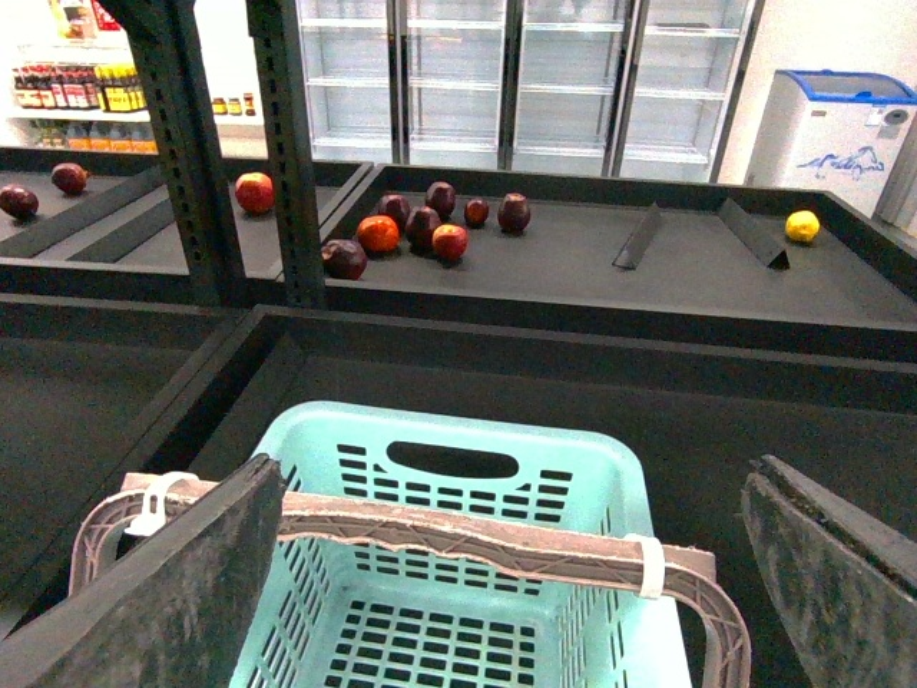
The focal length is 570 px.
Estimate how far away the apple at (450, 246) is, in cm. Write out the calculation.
Actual size ≈ 7.3 cm
Endpoints: (450, 225), (450, 261)
Apparent size = 261 − 225 = 36 px
Distance = focal length × actual size ÷ apparent size = 570 × 7.3 ÷ 36 = 115.6 cm
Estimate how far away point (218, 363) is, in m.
0.73
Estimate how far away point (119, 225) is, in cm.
134.1
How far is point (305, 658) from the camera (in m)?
0.47
